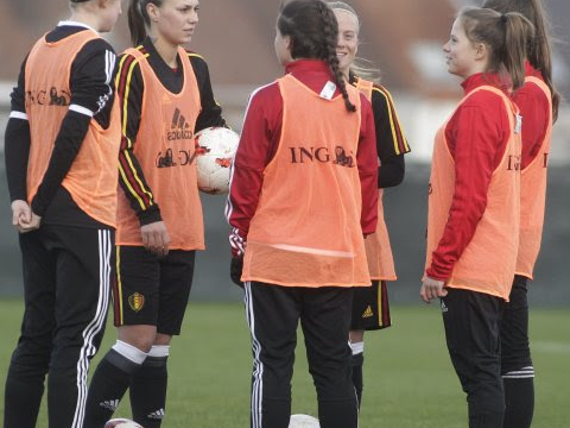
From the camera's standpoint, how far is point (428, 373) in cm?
2399

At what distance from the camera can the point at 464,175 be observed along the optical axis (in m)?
12.4

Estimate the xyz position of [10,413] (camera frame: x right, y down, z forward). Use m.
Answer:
(-1.14, 0.82, 12.28)

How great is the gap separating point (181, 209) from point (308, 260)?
5.05ft

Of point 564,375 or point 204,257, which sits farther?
point 204,257

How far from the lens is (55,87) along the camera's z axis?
12085 mm

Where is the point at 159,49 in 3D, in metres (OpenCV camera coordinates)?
(-0.56, -0.74, 13.34)

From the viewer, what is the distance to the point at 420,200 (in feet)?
127

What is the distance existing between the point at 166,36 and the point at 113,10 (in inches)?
36.2

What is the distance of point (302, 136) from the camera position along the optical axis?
12026 mm

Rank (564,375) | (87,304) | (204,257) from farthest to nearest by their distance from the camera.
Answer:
(204,257), (564,375), (87,304)

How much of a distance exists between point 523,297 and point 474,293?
83 centimetres

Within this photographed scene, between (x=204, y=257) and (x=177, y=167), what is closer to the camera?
(x=177, y=167)

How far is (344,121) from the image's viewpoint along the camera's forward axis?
12206 millimetres

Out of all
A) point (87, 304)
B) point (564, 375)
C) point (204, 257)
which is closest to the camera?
point (87, 304)

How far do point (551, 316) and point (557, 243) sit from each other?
1912 mm

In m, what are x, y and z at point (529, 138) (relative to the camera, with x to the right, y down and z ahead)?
(1.10, -0.34, 13.34)

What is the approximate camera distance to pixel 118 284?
13102 millimetres

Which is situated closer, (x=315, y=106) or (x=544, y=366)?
(x=315, y=106)

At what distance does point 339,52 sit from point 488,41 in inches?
39.6

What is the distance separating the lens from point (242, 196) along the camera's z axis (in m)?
12.0

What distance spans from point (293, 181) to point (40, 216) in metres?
1.04

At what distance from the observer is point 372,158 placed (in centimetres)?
1267
